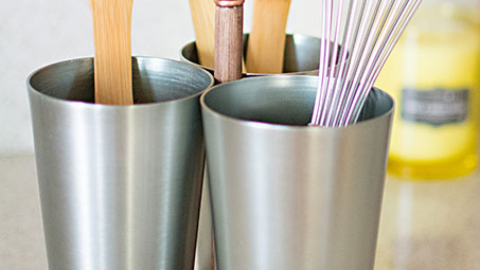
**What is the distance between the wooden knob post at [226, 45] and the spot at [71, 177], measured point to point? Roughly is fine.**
About 96 millimetres.

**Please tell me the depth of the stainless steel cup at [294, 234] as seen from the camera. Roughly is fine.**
About 637 millimetres.

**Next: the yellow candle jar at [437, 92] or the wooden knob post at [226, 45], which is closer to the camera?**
The wooden knob post.

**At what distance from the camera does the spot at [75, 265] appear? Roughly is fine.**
About 672 millimetres.

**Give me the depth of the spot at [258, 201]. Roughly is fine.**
About 636 millimetres.

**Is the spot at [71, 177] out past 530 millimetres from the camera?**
Yes.

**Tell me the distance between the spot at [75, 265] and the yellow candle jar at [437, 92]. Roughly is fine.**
About 421 millimetres.

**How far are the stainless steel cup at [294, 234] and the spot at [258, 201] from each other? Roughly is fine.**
About 21 millimetres.

